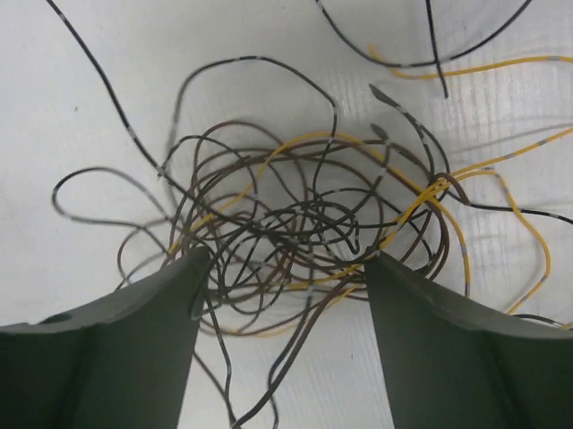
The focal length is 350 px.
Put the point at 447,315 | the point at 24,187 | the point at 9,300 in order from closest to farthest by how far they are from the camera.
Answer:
the point at 447,315 → the point at 24,187 → the point at 9,300

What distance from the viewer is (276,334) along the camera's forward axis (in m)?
0.21

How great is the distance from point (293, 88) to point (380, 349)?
11.7 cm

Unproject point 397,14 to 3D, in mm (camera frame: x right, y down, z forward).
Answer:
(44, -83, 140)

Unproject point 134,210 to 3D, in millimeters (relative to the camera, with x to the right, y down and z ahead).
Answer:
(-91, -5, 207)

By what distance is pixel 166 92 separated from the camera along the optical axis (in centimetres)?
17.7

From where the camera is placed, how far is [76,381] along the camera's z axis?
0.06 m

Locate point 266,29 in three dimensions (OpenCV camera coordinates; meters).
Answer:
(-0.009, -0.085, 0.155)

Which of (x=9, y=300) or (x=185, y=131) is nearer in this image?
(x=185, y=131)

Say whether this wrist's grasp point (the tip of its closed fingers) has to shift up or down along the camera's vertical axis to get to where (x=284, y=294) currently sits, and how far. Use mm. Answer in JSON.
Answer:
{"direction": "down", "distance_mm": 25}

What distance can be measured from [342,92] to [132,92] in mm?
110

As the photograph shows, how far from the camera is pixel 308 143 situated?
0.17 meters

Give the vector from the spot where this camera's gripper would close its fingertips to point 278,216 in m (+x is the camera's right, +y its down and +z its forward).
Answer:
(-0.003, -0.019, 0.032)

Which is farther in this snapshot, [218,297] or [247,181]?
[218,297]

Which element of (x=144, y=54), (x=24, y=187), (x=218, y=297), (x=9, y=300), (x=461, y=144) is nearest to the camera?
(x=461, y=144)

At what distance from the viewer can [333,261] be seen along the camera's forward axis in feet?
0.59

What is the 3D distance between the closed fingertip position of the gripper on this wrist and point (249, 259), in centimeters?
5.0

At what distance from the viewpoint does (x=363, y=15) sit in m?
0.14

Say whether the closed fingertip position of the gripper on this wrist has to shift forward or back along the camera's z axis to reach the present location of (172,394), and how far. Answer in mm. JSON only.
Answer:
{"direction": "back", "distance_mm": 43}

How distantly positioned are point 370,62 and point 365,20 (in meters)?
0.02

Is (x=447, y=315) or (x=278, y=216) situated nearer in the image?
(x=447, y=315)

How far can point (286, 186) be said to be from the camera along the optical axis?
0.18m

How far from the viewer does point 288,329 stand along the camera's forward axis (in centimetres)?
20.3

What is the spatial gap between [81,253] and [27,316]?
0.09 metres

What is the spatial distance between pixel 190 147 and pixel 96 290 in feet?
0.42

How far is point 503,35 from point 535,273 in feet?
0.34

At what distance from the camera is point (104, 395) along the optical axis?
6.9 cm
